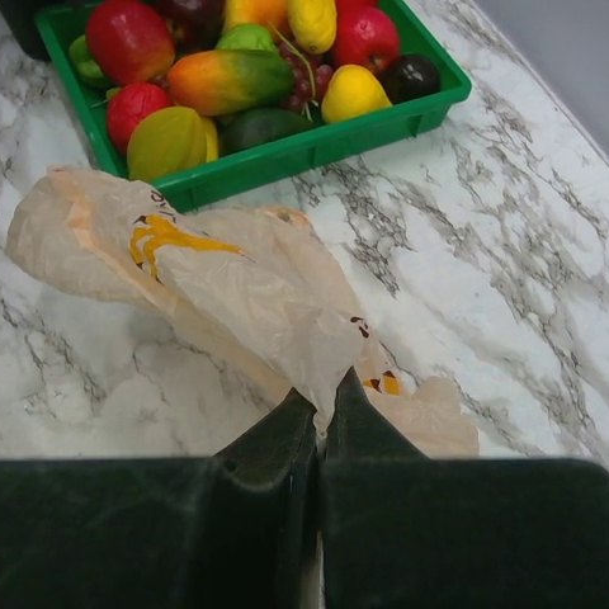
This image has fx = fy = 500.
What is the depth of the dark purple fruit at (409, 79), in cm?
53.4
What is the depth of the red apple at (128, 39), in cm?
44.4
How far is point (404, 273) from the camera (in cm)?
47.9
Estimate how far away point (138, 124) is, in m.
0.426
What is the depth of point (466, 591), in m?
0.029
